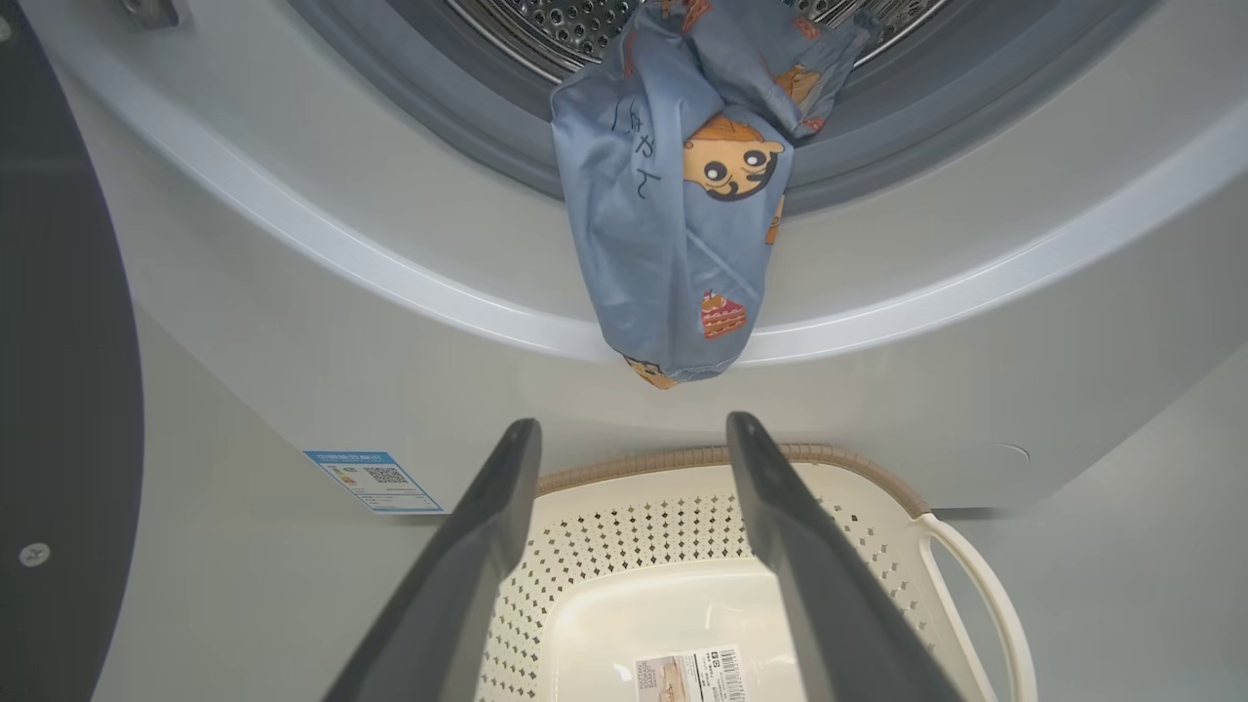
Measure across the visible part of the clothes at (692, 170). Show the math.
True size: about 10.2 cm
Edges: (551, 111), (782, 209)
Apparent size = sqrt((782 - 551)^2 + (209 - 111)^2) = 251 px
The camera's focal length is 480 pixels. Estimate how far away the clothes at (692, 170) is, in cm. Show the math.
Distance from the camera = focal length * true size / apparent size = 480 * 10.2 / 251 = 19.5 cm
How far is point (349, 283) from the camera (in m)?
0.23
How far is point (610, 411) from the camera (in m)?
0.29
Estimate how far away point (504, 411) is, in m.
0.29
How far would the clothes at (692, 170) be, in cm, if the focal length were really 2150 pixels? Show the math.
Distance from the camera = focal length * true size / apparent size = 2150 * 10.2 / 251 = 87.4 cm
